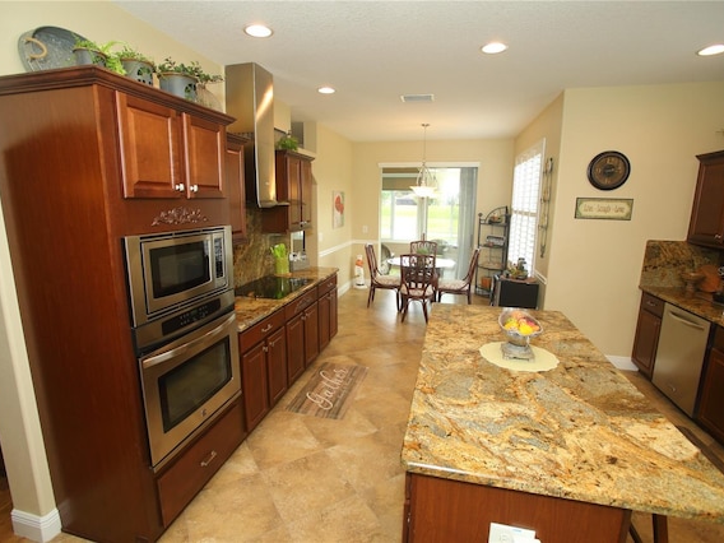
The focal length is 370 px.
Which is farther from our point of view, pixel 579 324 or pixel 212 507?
pixel 579 324

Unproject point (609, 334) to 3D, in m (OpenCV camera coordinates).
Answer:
(2.66, 0.68, 4.05)

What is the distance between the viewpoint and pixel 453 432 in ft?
4.45

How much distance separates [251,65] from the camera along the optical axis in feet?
9.95

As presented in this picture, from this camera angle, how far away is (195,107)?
1.96 meters

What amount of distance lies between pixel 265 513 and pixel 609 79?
4.41m

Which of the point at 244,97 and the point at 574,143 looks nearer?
the point at 244,97

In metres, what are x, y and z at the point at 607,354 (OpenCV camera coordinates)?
(2.67, 0.91, 4.10)

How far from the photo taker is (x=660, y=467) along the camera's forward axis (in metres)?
1.20

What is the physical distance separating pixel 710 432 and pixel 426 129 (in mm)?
4920

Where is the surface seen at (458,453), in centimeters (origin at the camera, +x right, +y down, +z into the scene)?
(32, 60, 124)

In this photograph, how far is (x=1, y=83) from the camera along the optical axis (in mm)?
1507

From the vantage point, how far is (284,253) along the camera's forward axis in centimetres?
402

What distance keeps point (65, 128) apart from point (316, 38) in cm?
173

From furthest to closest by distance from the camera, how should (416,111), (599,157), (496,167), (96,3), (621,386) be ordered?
(496,167) > (416,111) > (599,157) > (96,3) > (621,386)

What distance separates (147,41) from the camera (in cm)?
237

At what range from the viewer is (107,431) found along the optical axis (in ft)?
5.70

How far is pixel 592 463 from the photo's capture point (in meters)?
1.21

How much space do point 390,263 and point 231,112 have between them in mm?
3799

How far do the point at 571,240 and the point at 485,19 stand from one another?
2.50 m

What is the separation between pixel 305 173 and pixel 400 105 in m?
1.41

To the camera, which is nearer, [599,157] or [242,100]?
[242,100]

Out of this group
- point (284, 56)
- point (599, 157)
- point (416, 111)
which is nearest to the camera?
point (284, 56)
